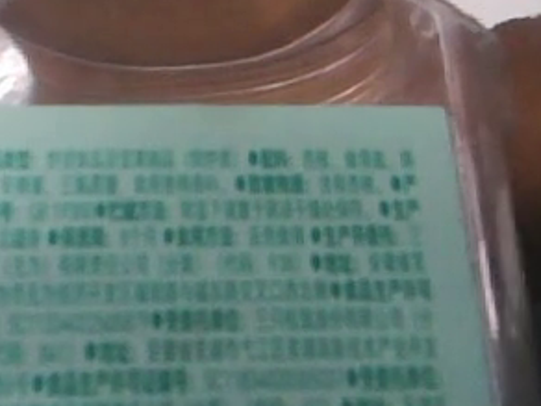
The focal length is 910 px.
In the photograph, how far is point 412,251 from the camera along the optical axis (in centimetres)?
8.6

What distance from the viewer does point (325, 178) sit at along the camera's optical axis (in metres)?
0.086

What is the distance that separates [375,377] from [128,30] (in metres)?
0.039

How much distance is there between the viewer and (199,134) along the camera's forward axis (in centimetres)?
8.4

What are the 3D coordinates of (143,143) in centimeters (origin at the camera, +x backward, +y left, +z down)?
(-8.3, 1.2, -0.5)

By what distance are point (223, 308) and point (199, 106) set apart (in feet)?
0.063

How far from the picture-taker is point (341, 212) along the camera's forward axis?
8.5cm

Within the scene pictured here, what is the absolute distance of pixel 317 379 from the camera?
0.081 metres

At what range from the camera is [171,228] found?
0.267 ft

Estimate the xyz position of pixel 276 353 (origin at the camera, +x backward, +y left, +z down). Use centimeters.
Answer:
(-8.1, 0.0, 1.3)

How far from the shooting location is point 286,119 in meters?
0.087

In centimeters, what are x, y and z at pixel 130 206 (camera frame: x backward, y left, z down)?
(-8.1, 1.3, 0.0)

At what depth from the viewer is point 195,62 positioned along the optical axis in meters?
0.087

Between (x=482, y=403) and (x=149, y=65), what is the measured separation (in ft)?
0.140

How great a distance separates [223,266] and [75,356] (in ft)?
0.049

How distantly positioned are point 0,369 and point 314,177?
0.107ft

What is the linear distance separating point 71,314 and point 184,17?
3.0 cm

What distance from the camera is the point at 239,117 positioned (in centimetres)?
8.6
